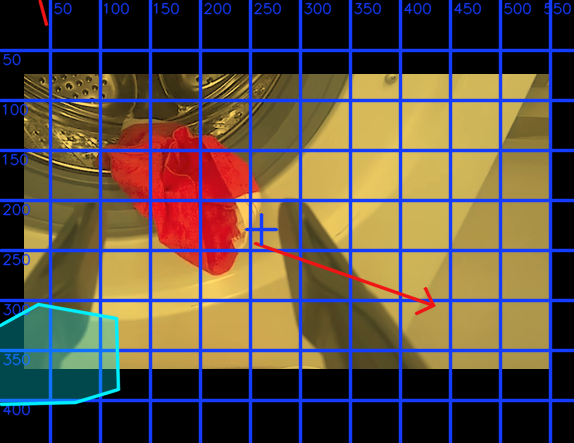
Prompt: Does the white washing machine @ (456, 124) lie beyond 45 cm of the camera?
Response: no

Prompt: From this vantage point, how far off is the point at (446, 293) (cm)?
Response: 80.9 cm

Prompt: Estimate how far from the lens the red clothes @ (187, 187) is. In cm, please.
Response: 32.0 cm

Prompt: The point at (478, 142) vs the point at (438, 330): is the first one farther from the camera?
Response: no

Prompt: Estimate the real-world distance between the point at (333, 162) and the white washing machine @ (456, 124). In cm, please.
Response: 8.7 cm

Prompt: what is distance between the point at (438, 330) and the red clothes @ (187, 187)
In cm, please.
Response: 54.1 cm

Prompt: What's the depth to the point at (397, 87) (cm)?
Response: 31.7 cm

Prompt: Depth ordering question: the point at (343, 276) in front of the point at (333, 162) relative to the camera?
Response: yes

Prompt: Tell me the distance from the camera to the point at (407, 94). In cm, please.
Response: 32.3 cm

